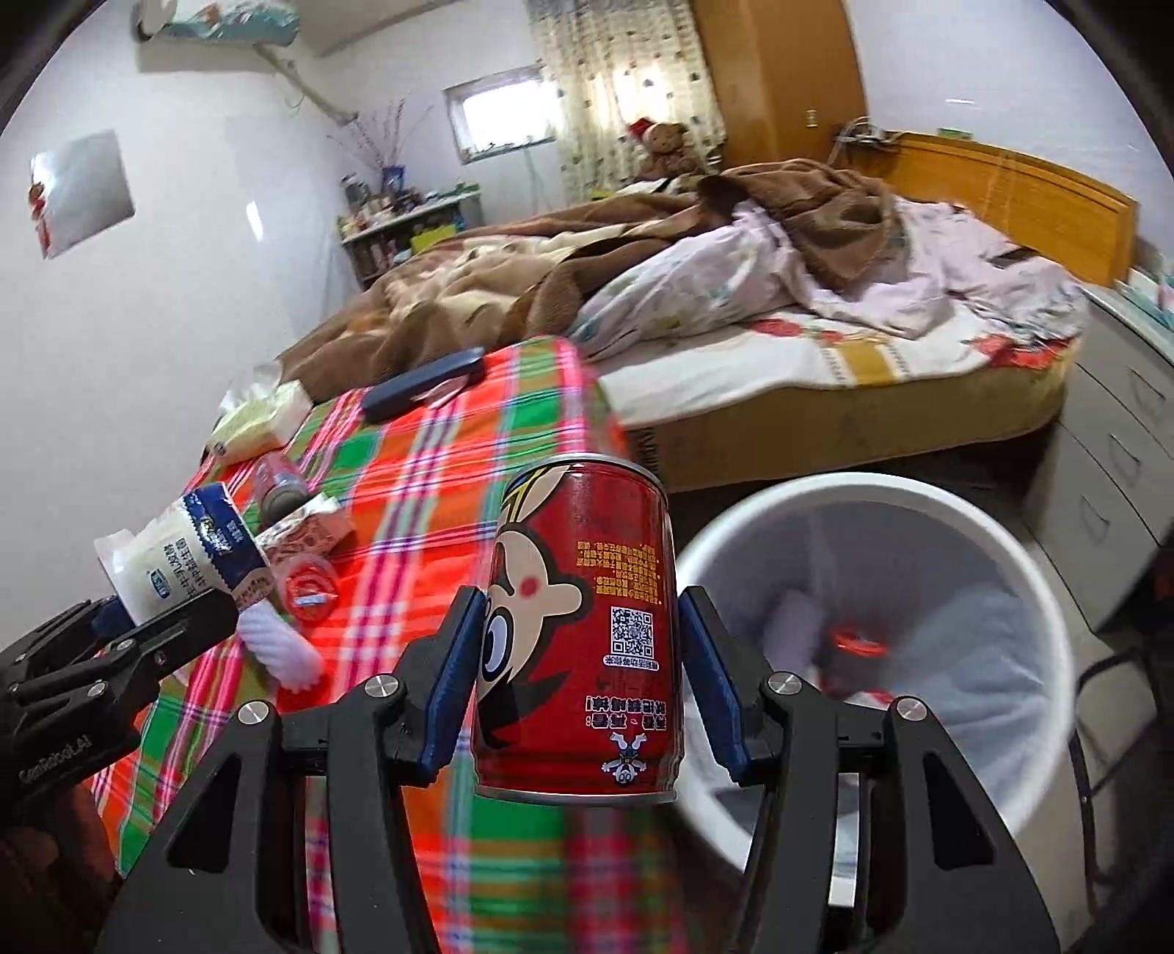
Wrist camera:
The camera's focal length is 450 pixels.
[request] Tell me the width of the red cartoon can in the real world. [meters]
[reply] about 0.045 m
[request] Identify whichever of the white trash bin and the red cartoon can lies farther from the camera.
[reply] the white trash bin
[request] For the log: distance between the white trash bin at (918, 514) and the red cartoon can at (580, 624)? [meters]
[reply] about 0.252 m
